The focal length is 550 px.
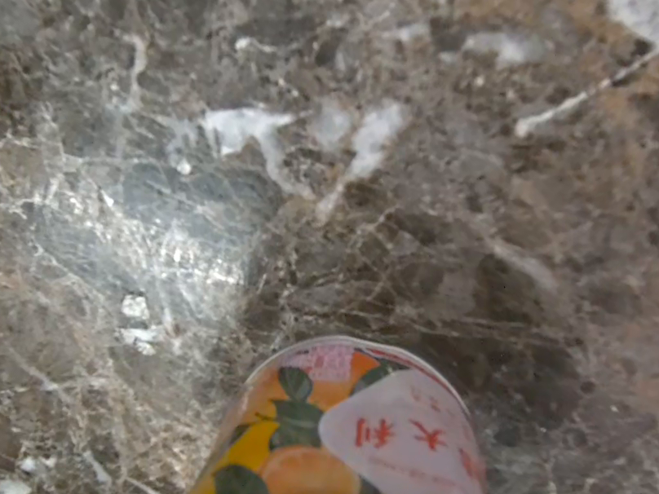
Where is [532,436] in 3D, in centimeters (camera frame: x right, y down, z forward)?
(4.8, 4.3, 13.3)

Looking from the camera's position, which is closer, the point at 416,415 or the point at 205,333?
the point at 416,415

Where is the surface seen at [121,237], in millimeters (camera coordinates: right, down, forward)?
(-51, -2, 132)

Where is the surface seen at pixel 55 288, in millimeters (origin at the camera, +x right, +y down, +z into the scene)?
(-72, 10, 138)

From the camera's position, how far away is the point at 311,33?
4.63 inches

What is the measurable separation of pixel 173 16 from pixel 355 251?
0.062 metres

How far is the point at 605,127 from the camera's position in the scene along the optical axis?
0.380 feet

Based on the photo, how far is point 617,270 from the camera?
0.399 feet

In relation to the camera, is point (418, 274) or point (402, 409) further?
point (418, 274)

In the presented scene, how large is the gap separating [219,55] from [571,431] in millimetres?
114

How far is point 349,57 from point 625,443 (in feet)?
0.341

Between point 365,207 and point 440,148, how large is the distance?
0.77 inches

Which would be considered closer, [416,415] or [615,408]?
[416,415]

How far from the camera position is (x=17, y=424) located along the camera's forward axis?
149 mm

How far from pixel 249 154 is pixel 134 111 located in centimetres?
2.8

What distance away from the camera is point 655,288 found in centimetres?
12.2

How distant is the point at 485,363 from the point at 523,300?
16mm

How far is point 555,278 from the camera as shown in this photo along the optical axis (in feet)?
0.406

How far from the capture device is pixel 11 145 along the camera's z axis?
13.0cm

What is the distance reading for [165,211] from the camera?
130 millimetres

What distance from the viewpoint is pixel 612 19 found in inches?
4.39
